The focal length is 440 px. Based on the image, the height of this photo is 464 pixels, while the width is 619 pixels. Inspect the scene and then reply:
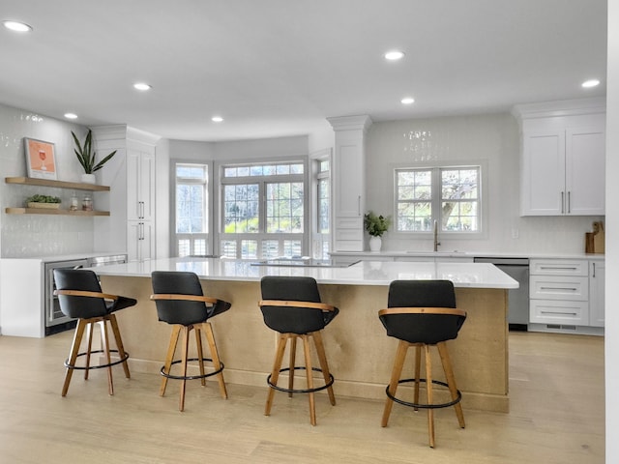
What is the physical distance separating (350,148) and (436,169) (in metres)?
1.20

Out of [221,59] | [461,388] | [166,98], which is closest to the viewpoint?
[461,388]

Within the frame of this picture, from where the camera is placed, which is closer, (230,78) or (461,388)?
(461,388)

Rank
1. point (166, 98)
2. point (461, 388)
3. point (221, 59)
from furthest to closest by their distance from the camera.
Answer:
point (166, 98)
point (221, 59)
point (461, 388)

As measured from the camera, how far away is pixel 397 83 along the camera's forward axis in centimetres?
442

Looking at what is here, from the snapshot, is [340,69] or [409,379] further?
[340,69]

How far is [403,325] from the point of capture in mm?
2441

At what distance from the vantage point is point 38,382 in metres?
3.42

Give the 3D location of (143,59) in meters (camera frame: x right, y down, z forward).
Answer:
(-1.41, -1.47, 3.76)

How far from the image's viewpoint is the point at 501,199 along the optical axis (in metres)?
5.66

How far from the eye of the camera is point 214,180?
291 inches

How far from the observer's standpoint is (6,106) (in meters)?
5.12

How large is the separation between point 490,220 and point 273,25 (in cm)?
386

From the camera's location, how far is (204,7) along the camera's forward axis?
9.49 feet

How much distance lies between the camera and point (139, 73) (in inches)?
162

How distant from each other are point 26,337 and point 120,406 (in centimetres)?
270

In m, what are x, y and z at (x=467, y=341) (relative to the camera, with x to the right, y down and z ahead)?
(1.03, 0.72, 2.88)

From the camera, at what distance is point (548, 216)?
5367 mm

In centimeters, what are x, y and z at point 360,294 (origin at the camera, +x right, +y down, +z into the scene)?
(35, 43, 307)

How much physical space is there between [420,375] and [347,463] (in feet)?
3.09

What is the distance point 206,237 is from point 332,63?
4.35 metres

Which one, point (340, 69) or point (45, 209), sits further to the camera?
point (45, 209)

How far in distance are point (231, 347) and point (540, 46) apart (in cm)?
339
